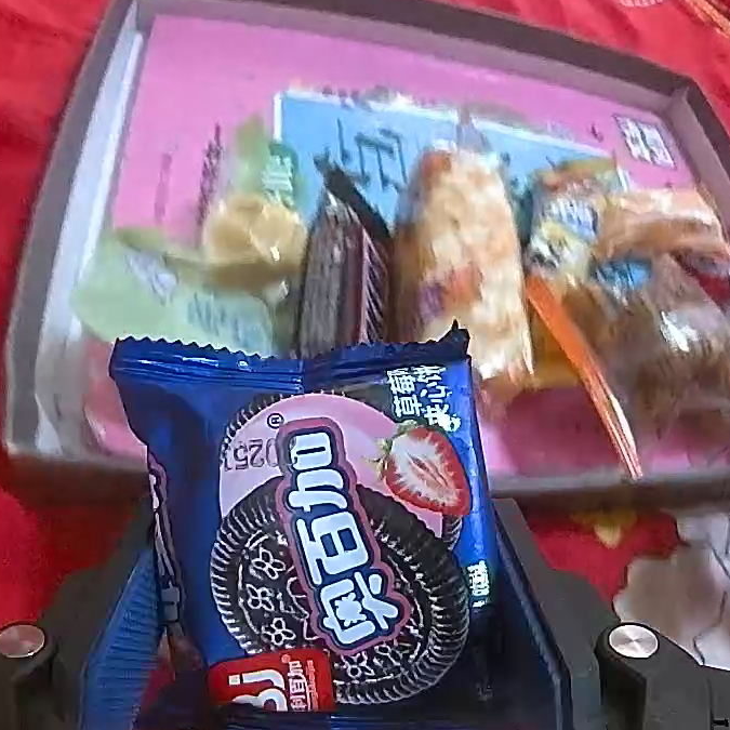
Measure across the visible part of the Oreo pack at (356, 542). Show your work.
Physical size: about 5.3 cm
Edges: (156, 548), (493, 538)
Apparent size = sqrt((493 - 156)^2 + (548 - 538)^2) = 337 px
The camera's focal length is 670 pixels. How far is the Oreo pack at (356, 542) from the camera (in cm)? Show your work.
Depth = focal length * physical size / apparent size = 670 * 5.3 / 337 = 10.5 cm
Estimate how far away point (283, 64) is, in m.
0.273
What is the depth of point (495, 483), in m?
0.170
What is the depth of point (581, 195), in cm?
23.9
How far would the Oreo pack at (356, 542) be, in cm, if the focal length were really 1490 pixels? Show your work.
Depth = focal length * physical size / apparent size = 1490 * 5.3 / 337 = 23.4 cm
